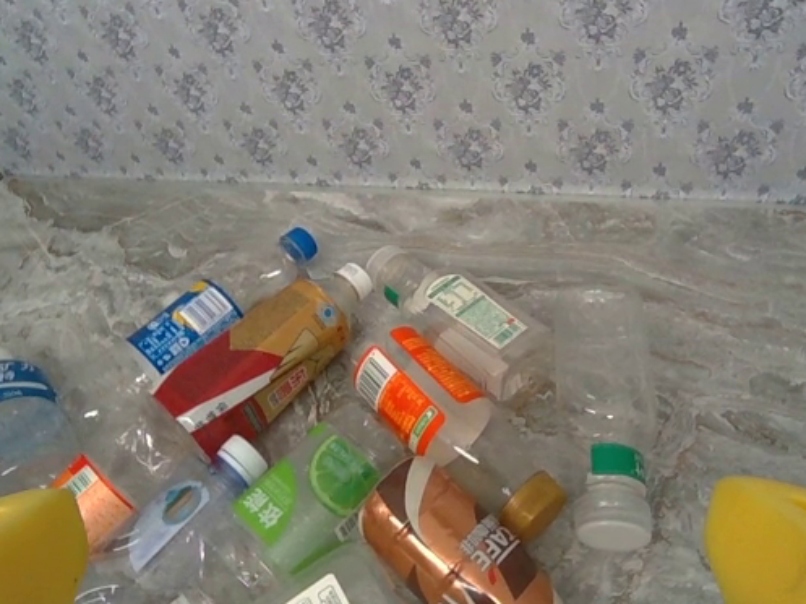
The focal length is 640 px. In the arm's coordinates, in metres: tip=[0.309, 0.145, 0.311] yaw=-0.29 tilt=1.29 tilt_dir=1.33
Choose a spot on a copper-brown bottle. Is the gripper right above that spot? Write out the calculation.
Copper-brown bottle: pixel (467, 549)
Where the gripper would land: below the image
Error right in the image: about -0.003 m
Error up in the image: about 0.101 m
Image right, in the arm's axes = (cos(yaw), sin(yaw)) = (cos(-0.29), sin(-0.29)) = (0.958, -0.286)
Image up, in the arm's axes = (-sin(yaw), cos(yaw)) = (0.286, 0.958)
Move = error right * image right + error up * image up = -0.003 * (0.958, -0.286) + 0.101 * (0.286, 0.958) = (0.026, 0.098) m
Target = tip + move = (0.309, 0.145) + (0.026, 0.098) = (0.335, 0.243) m
Length of the move = sqrt(0.026^2 + 0.098^2) = 0.101 m
Lined up (within 0.02 m)? 0.101 >= 0.02, so no
